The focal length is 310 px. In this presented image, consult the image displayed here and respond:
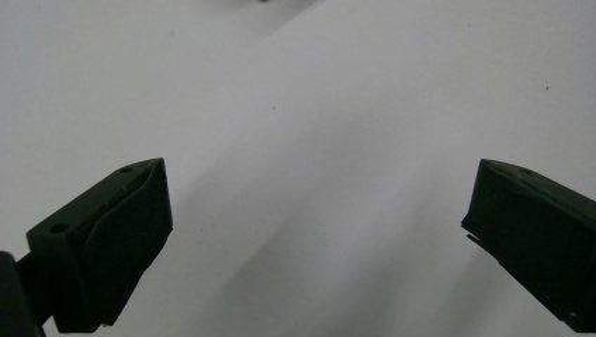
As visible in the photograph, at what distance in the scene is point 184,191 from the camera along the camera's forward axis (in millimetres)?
141

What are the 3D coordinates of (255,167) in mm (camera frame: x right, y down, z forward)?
(-20, 0, 143)

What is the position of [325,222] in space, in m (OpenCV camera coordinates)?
(0.012, 0.023, 0.130)

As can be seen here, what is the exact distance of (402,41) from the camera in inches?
6.77

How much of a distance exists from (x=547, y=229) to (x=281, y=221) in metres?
0.090

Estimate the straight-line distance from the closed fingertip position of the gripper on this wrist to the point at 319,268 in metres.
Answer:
0.040

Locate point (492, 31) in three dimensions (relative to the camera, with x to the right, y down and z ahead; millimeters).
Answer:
(110, -78, 171)

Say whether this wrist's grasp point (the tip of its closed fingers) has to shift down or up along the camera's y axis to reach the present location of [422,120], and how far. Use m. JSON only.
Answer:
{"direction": "up", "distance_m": 0.026}

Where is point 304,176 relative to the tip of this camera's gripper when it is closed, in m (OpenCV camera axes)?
(-0.007, 0.002, 0.028)

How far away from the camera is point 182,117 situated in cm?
15.9

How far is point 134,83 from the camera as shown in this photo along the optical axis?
0.564 feet

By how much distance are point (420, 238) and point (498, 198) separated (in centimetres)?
5.0

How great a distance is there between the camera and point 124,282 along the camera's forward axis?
70 mm

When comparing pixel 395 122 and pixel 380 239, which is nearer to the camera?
pixel 380 239

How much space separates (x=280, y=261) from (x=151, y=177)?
0.213 ft

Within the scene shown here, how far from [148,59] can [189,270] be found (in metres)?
0.127

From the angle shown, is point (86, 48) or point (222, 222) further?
point (86, 48)

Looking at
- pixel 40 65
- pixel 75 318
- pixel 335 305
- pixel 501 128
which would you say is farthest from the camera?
pixel 40 65

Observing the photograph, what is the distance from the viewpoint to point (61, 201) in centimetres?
14.2

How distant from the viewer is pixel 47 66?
0.182 m

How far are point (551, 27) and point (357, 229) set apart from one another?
0.162 m

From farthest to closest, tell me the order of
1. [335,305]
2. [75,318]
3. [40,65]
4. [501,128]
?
[40,65]
[501,128]
[335,305]
[75,318]

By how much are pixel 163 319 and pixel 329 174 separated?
0.090 meters

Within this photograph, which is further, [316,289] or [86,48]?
[86,48]

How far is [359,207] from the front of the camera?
0.132 m

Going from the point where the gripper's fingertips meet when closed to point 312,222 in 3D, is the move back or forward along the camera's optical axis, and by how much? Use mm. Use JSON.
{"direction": "forward", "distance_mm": 19}

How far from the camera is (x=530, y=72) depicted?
0.157m
